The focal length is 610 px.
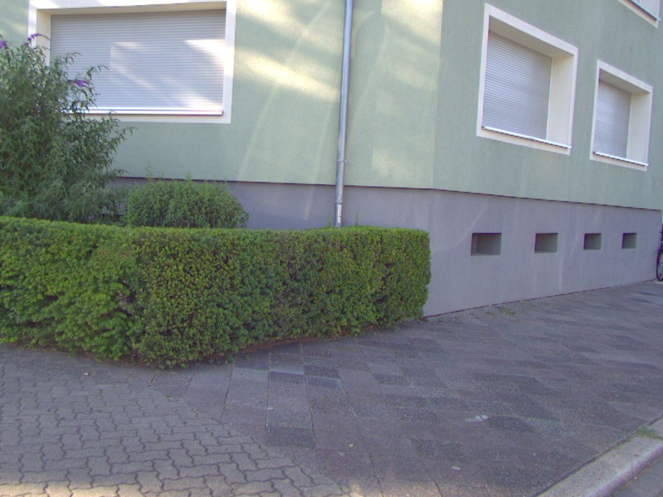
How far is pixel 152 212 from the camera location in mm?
6067

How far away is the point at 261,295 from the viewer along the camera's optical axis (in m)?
5.39

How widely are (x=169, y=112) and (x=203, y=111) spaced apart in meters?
0.52

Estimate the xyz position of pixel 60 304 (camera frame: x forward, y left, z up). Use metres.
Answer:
(4.72, 2.22, -0.45)

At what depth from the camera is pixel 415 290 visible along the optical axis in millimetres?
7438

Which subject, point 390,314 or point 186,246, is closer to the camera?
point 186,246

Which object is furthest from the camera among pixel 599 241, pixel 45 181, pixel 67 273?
pixel 599 241

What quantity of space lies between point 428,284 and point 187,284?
147 inches

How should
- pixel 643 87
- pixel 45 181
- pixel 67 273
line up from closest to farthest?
pixel 67 273, pixel 45 181, pixel 643 87

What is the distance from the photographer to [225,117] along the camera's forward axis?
26.6ft

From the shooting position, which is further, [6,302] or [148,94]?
[148,94]

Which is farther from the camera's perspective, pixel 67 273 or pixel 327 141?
pixel 327 141

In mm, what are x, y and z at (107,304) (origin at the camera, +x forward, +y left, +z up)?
(4661, 1779, -436)

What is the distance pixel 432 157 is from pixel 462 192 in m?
0.89

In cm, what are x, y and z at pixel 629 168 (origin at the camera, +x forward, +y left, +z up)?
(1317, -573, 152)

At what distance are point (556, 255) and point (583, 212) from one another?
1253 mm

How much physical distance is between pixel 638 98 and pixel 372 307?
33.2 ft

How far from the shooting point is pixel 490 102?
31.4 ft

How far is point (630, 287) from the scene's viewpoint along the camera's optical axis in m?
13.0

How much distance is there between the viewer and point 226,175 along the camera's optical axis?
6767mm

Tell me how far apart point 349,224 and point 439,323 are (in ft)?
5.60

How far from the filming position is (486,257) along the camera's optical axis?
30.2ft

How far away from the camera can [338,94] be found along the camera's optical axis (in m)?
7.95
